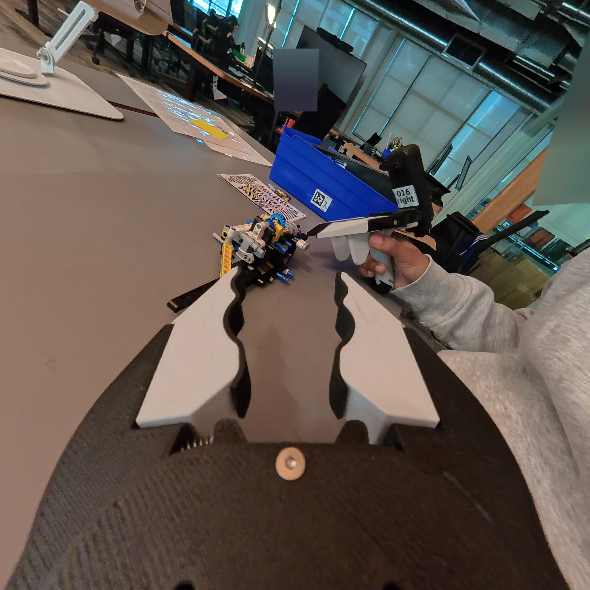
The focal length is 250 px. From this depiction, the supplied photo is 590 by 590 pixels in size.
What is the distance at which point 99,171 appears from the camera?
273mm

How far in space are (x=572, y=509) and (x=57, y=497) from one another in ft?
0.813

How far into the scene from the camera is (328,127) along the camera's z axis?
7.856 ft

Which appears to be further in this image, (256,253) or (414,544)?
(256,253)

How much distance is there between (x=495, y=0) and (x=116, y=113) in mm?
5681

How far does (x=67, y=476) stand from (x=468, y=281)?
0.424 m

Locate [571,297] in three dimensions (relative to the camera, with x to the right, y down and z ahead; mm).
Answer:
(235, 2, 211)

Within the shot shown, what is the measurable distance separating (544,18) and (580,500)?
18.917 feet

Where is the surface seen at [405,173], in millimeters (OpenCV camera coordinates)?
(153, -168, 342)

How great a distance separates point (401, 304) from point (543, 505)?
0.283 m

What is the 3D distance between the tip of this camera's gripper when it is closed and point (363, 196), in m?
0.386

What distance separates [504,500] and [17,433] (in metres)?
0.176

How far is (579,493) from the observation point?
0.149 m

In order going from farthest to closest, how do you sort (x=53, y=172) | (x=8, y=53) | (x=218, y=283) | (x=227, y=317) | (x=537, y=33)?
(x=537, y=33) > (x=8, y=53) > (x=53, y=172) > (x=218, y=283) > (x=227, y=317)

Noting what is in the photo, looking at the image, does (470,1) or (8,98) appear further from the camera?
(470,1)

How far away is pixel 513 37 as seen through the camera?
350.5 centimetres

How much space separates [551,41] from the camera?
3.332m

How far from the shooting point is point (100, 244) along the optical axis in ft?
0.668

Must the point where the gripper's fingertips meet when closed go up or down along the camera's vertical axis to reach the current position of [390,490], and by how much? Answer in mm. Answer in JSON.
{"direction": "down", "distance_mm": 51}

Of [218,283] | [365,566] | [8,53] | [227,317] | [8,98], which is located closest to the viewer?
[365,566]

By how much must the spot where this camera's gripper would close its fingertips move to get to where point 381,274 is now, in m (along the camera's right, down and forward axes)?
(0.125, -0.015, 0.205)

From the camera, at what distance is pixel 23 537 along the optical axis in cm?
9.2

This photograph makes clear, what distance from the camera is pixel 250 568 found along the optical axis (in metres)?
0.038

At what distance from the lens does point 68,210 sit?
0.697 ft

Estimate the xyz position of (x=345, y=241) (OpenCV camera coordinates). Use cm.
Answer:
(7.4, -7.8, 36.5)

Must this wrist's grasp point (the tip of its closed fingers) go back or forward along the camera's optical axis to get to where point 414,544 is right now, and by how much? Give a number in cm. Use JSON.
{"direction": "back", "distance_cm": 11.2}
